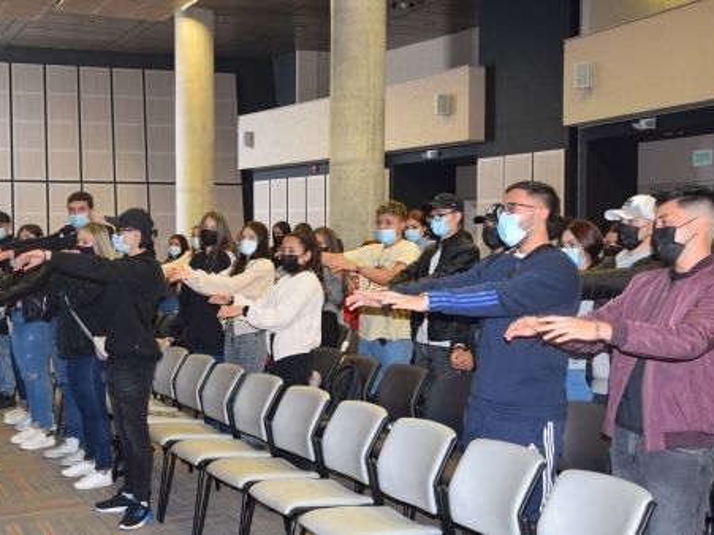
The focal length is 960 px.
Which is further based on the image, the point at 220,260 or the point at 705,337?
the point at 220,260

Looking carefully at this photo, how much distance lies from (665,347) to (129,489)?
11.3ft

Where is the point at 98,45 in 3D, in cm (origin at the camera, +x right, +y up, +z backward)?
(-488, 421, -1808)

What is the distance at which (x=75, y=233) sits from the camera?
6428 millimetres

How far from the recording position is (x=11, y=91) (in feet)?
58.9

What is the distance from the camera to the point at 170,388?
6.32 m

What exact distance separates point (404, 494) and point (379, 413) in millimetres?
414

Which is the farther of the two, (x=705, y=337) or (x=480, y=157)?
(x=480, y=157)

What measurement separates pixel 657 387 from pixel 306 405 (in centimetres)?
206

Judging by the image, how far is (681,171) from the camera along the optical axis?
11.4 m

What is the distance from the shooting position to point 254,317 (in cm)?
571

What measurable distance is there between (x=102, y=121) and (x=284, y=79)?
3.74 meters

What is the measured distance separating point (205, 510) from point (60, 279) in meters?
2.01

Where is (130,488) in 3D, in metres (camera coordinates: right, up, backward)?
(-1.25, -1.22, -5.27)

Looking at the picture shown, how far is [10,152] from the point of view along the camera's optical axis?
58.9 ft

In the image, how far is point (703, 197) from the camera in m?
3.10

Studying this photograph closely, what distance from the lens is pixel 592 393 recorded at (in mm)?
5147

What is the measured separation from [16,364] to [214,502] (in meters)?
2.89

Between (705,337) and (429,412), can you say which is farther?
(429,412)

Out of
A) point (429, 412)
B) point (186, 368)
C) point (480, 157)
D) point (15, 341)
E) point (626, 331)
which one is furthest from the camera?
point (480, 157)

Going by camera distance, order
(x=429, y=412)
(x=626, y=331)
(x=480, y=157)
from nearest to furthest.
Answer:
(x=626, y=331) < (x=429, y=412) < (x=480, y=157)

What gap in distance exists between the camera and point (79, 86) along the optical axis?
1845 centimetres

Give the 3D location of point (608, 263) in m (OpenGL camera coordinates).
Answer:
(1.38, 0.02, -5.33)
